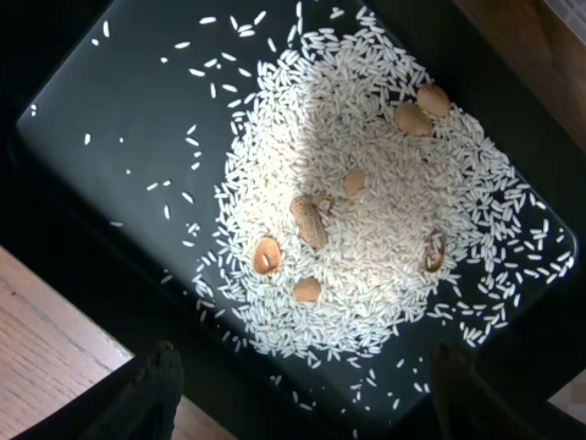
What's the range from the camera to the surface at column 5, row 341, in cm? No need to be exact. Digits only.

21

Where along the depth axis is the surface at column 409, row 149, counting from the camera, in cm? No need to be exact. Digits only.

19

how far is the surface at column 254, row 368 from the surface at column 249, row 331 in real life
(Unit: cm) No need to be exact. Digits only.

2

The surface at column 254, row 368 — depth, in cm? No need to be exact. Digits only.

21

